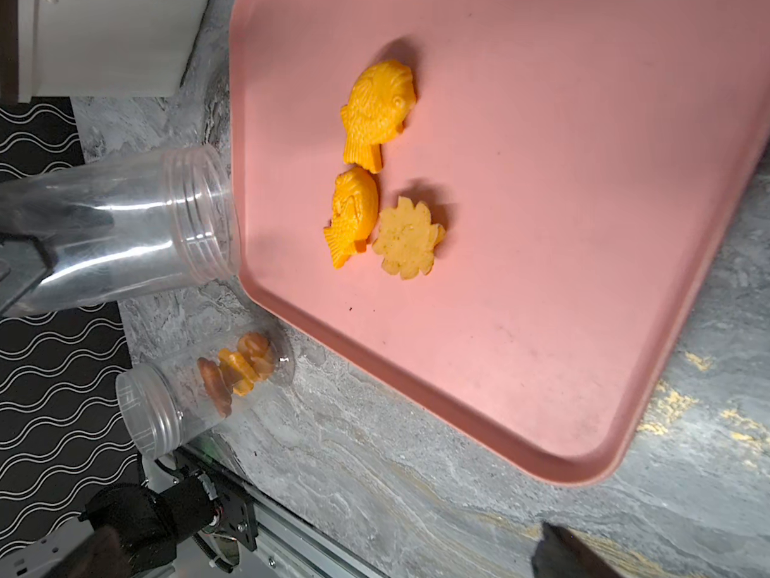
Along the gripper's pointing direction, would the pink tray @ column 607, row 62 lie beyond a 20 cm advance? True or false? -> False
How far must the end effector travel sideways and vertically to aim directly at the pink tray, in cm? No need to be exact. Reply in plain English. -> To aim the arm at the pink tray, jog it 11 cm right and 10 cm up.
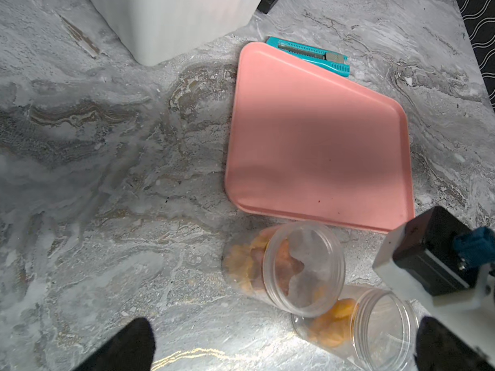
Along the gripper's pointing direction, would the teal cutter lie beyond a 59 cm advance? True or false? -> False
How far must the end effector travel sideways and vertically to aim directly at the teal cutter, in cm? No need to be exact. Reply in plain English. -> To aim the arm at the teal cutter, jog it 7 cm right and 5 cm up.
